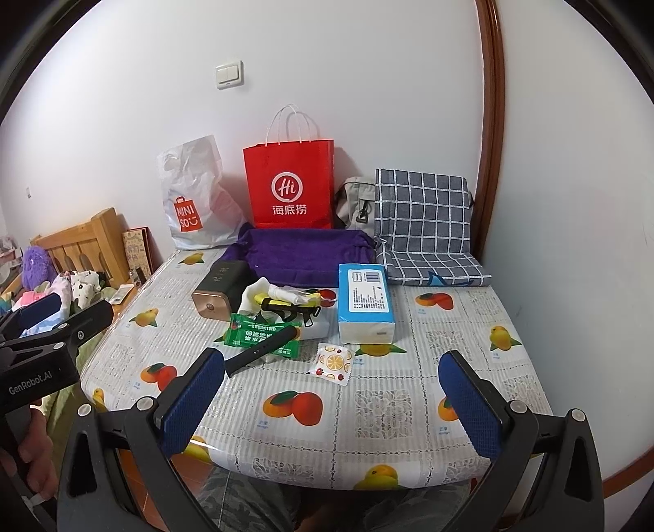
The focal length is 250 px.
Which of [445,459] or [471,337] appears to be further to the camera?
[471,337]

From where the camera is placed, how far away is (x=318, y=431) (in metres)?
0.287

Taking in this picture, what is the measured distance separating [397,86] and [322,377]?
76.3 centimetres

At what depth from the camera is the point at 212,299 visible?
42.8 cm

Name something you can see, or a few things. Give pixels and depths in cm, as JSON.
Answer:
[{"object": "blue tissue pack", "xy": [366, 302], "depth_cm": 40.9}, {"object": "checked cushion", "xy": [425, 220], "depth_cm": 60.5}, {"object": "black strap", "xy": [278, 307], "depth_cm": 38.7}, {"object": "small fruit-print packet", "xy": [333, 364], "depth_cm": 37.4}, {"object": "green wipes pack", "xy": [262, 336], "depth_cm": 37.7}, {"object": "purple towel", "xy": [303, 255], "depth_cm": 64.0}]

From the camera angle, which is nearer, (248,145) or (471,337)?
(471,337)

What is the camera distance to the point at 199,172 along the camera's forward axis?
541mm

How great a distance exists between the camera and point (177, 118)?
608 mm

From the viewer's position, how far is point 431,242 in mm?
619

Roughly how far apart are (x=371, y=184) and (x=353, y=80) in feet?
1.086

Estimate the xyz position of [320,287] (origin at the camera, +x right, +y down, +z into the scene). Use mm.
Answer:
(-25, 19, 534)

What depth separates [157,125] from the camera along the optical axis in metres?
0.612

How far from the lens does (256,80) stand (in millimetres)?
558

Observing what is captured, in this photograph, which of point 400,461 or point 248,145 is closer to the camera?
point 400,461

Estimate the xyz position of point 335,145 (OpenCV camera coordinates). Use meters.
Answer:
(0.011, -0.396, 0.676)

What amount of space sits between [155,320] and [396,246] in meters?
0.601

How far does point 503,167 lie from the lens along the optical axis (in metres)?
0.581

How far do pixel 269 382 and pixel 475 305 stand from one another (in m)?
0.432
